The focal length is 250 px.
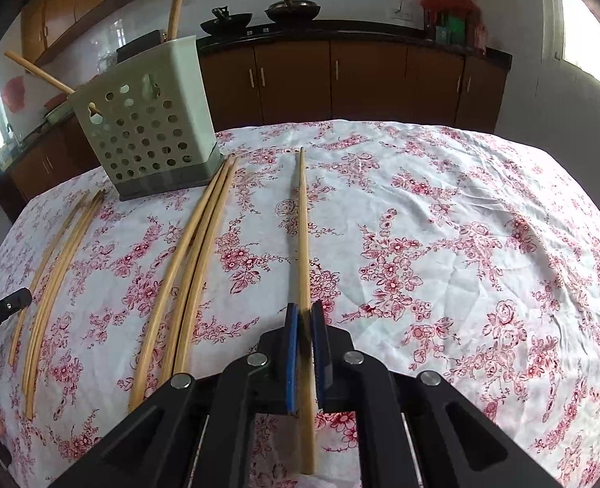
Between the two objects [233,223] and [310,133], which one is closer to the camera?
[233,223]

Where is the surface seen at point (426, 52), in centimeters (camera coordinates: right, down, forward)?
(67.5, -104.4, 90.9)

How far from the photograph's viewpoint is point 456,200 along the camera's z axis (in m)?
0.19

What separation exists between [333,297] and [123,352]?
139mm

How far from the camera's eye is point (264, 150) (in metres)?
0.26

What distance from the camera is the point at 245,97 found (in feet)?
3.79

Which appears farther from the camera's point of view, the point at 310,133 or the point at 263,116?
the point at 263,116

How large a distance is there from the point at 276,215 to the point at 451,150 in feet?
0.78

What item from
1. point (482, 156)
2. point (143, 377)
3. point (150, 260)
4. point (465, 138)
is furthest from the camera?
point (465, 138)

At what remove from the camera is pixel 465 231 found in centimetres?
16.3

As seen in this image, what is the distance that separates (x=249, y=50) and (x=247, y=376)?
1374 mm

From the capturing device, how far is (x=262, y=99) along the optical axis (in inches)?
46.01

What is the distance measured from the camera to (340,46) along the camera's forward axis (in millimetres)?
947

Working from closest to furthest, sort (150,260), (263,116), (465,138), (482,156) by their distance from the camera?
(150,260) < (482,156) < (465,138) < (263,116)

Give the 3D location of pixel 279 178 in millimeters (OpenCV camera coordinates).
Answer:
(-19, -60, 223)

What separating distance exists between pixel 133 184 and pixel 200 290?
0.559 feet

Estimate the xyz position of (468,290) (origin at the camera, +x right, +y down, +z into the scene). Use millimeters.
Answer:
(107, 29, 129)

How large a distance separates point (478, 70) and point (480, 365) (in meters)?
1.68

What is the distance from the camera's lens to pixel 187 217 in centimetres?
19.7

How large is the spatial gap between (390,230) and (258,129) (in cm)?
23.3

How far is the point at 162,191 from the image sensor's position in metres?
0.23

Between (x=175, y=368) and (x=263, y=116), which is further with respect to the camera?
(x=263, y=116)

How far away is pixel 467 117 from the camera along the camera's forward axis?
1.17 meters
